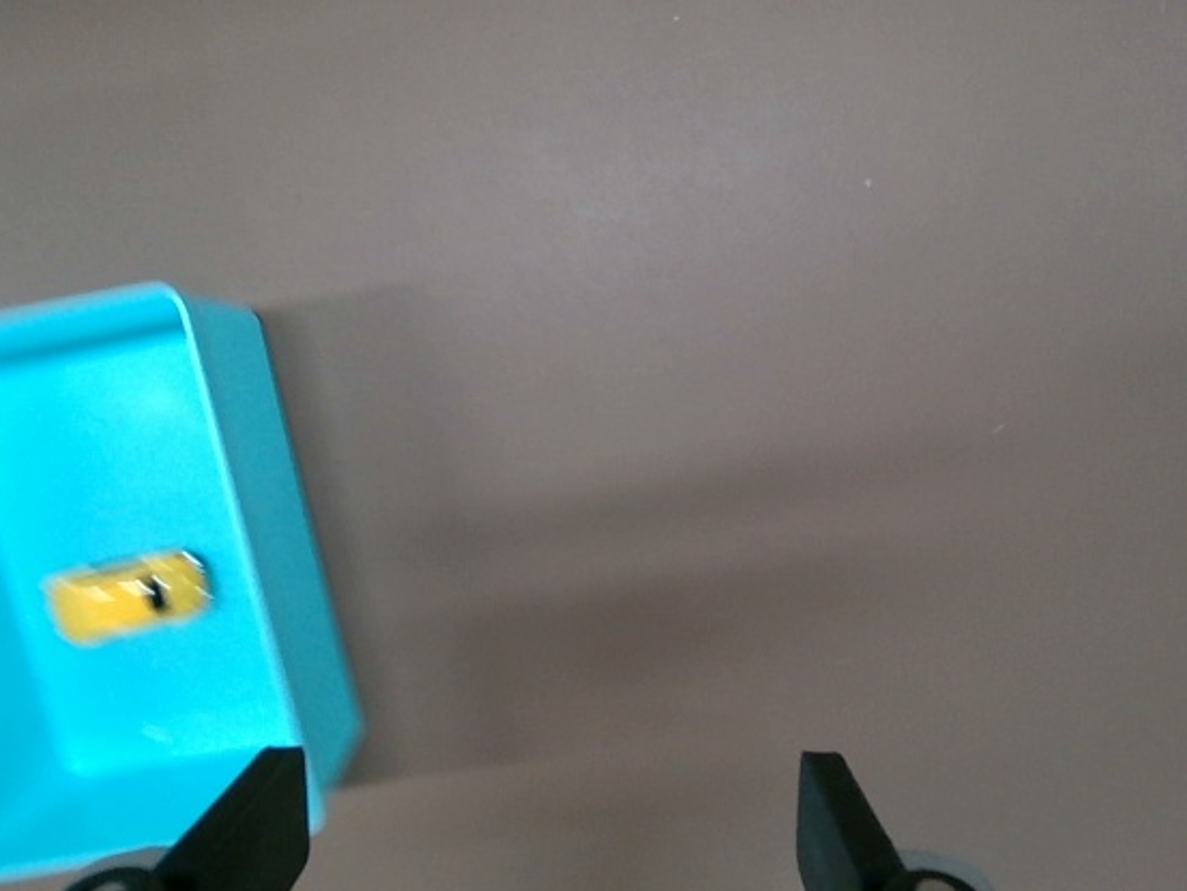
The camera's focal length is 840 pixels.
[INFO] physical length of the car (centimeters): 10.0
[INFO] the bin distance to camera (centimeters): 50.0
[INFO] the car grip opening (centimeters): 4.8
